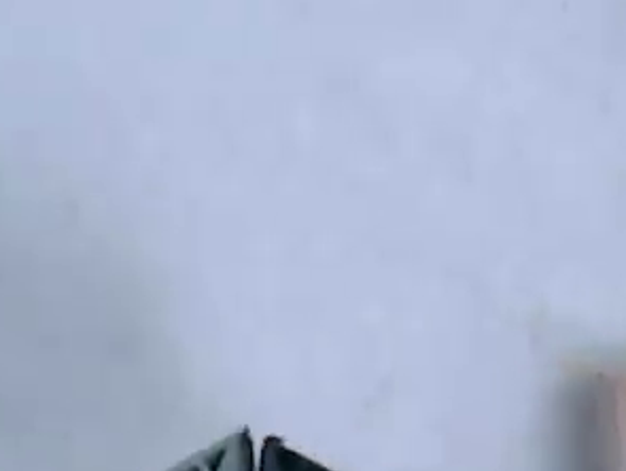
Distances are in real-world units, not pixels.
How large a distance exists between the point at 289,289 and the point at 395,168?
24 mm

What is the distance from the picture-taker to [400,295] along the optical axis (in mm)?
147

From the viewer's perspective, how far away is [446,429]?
0.482 feet

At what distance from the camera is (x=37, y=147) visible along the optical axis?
145 millimetres

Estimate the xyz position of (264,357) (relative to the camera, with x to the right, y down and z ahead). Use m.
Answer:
(-0.008, 0.019, 0.146)

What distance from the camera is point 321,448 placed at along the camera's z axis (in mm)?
146

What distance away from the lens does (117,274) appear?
0.15 m

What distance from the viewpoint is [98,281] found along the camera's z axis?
14.6 centimetres

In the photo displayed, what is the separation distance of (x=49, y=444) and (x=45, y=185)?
1.56 inches

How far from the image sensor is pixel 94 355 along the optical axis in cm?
14.6

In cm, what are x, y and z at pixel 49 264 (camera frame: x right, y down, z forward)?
(-4.0, 0.4, 14.6)

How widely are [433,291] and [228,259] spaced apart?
32mm

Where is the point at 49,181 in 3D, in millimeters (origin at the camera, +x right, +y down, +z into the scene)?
(-40, -8, 146)

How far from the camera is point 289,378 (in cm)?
14.6

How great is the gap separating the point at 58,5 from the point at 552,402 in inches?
3.78

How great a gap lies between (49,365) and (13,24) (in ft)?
0.17

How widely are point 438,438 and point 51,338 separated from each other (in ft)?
0.20

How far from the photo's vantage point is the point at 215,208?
0.15 meters
